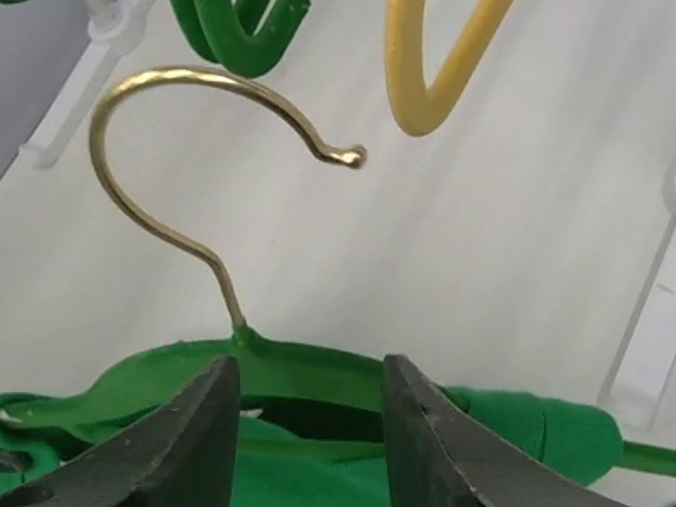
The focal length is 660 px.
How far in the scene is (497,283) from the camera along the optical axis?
0.514 m

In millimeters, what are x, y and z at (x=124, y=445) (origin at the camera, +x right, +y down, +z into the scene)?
(-30, 27, 90)

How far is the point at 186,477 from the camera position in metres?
0.086

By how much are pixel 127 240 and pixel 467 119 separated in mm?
339

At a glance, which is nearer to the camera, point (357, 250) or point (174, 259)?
point (357, 250)

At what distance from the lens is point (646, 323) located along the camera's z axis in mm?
451

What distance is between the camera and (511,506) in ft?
0.226

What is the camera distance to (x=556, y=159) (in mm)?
544

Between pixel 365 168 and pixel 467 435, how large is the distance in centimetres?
50.9

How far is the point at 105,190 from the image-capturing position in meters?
0.661

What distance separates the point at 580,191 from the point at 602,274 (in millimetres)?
73

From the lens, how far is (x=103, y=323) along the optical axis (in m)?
0.606

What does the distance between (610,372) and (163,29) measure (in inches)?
23.30

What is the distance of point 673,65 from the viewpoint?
551mm

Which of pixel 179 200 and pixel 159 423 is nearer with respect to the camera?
pixel 159 423

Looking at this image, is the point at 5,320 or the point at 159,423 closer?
the point at 159,423

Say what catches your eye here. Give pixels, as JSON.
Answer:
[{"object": "strap", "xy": [553, 436]}]

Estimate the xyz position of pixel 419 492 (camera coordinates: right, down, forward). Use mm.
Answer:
(12, 35, 95)
